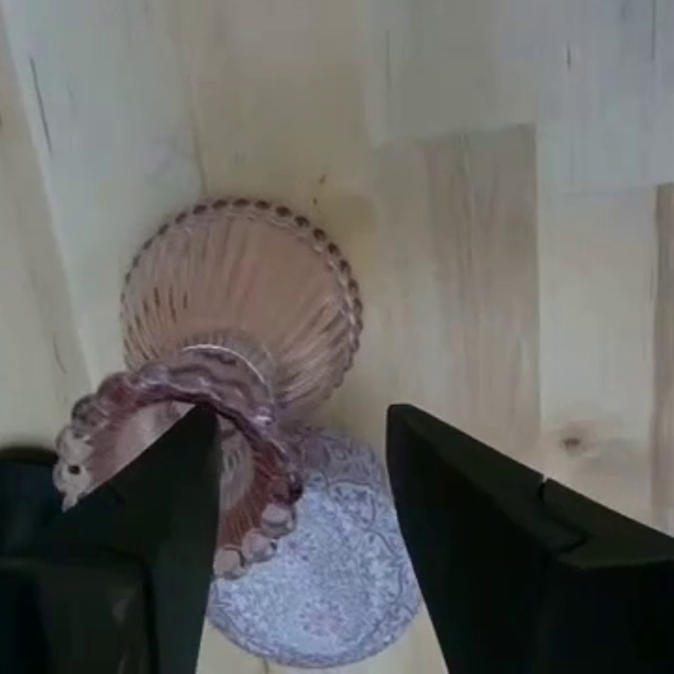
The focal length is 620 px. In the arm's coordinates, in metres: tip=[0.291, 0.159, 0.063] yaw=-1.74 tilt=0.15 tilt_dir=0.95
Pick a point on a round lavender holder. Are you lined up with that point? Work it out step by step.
Round lavender holder: pixel (319, 609)
Going straight down, the gripper lands at: (328, 366)
Error right in the picture ≈ 0.000 m
Error up in the picture ≈ -0.072 m
Picture right, in the arm's axes = (cos(yaw), sin(yaw)) = (cos(-1.74), sin(-1.74)) = (-0.168, -0.986)
Picture up, in the arm's axes = (-sin(yaw), cos(yaw)) = (0.986, -0.168)
Move = error right * picture right + error up * picture up = 0.000 * (-0.168, -0.986) + (-0.072) * (0.986, -0.168) = (-0.071, 0.012) m
New position = tip + move = (0.291, 0.159) + (-0.071, 0.012) = (0.220, 0.171) m
Distance to move = sqrt((-0.071)^2 + 0.012^2) = 0.072 m
Lined up (within 0.02 m)? 0.072 >= 0.02, so no
